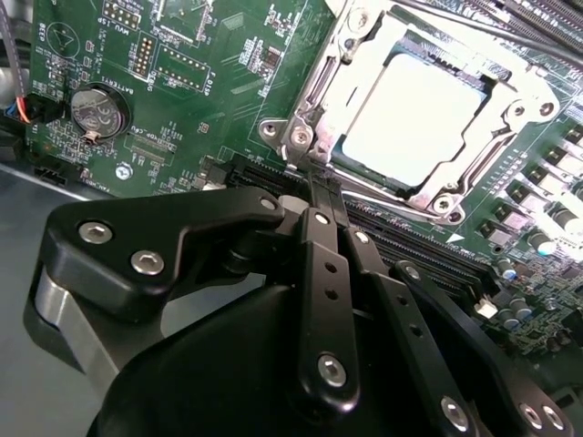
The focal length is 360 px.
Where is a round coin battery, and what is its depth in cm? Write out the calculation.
Pixel: (97, 111)
Endpoints: (74, 123), (124, 98)
Span in the image = √((124 − 74)² + (123 − 98)²) = 56 px
Physical span ≈ 2.3 cm
Depth = focal length × physical span / span in the image = 360 × 2.3 / 56 = 14.8 cm
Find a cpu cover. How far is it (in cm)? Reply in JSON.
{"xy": [474, 174], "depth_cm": 15.1}
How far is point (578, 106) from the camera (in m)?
0.139
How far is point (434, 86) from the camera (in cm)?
13.0
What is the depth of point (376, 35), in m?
0.123
